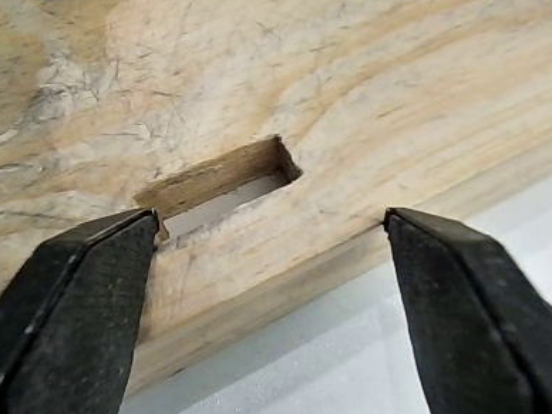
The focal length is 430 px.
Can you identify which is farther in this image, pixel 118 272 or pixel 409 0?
pixel 409 0

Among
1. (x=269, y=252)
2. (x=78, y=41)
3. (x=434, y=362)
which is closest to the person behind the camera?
(x=434, y=362)

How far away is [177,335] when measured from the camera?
0.316ft

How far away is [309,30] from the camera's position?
13.3 centimetres

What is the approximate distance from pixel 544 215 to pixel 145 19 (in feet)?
0.477

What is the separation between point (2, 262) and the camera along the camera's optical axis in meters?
0.099

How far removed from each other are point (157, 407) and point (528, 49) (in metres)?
0.147

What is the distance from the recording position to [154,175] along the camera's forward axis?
0.109m

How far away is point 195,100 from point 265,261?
0.052 meters

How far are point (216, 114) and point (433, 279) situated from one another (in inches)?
2.82

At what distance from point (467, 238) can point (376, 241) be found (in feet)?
0.120

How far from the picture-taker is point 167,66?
12.7 cm

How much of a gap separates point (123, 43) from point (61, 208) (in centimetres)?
5.8

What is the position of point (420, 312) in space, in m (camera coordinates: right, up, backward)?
(0.027, -0.020, -0.082)

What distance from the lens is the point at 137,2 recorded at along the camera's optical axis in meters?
0.142

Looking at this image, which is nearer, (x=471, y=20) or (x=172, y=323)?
(x=172, y=323)

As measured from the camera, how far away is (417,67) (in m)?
0.125

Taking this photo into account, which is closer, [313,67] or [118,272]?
[118,272]

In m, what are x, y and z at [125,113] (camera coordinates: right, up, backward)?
(-0.042, 0.026, -0.119)

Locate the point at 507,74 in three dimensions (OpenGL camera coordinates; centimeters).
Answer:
(6.6, 3.8, -12.3)

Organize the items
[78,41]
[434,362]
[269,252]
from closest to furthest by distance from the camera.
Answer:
[434,362] < [269,252] < [78,41]

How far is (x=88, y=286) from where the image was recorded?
0.070 m

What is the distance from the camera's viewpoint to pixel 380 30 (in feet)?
0.434
